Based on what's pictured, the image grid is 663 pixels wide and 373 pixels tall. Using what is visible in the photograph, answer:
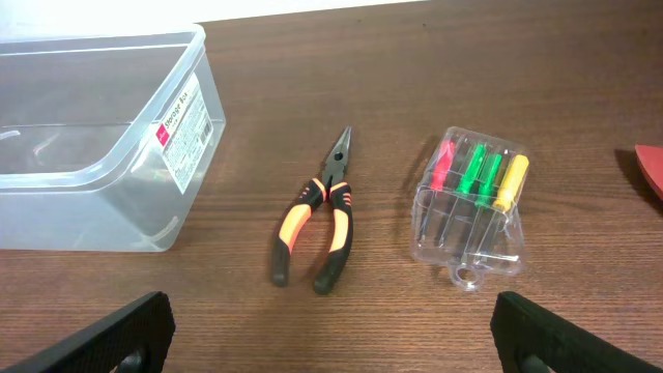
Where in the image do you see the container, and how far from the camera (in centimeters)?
(84,211), 21.1 centimeters

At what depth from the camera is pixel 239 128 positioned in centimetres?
35.6

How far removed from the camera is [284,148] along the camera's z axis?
12.95 inches

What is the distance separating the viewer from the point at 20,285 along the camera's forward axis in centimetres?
25.4

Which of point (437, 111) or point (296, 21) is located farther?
point (296, 21)

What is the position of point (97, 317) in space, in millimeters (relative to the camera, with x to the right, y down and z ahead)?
(-160, 92, 231)

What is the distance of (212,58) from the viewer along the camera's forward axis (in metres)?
0.468

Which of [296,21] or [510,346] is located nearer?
[510,346]

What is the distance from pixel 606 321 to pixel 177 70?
32.7 centimetres

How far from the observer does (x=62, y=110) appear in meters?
0.378

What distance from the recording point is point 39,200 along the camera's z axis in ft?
0.662

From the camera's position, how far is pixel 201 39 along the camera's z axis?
0.929ft

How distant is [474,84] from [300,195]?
9.54 inches

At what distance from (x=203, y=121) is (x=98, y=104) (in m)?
0.163

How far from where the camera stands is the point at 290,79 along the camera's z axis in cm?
41.3

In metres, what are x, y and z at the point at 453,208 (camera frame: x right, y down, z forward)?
(0.098, 0.018, 0.263)

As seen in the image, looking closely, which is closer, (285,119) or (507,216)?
(507,216)

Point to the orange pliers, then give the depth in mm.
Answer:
(332, 197), 267 mm

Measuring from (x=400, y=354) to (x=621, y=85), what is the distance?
14.27 inches
